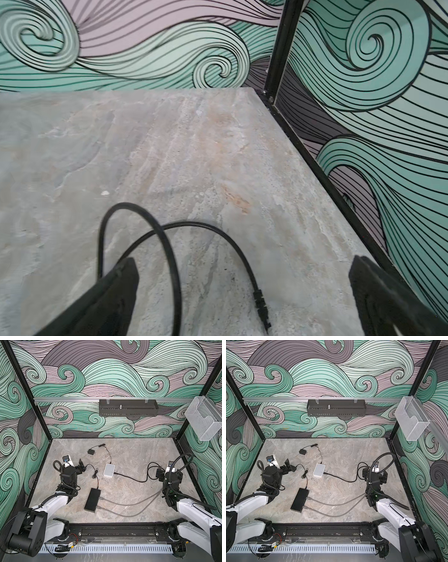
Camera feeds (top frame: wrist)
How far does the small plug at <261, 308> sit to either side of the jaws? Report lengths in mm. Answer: Right: 18 mm
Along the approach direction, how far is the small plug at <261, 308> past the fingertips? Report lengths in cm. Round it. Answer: 6 cm
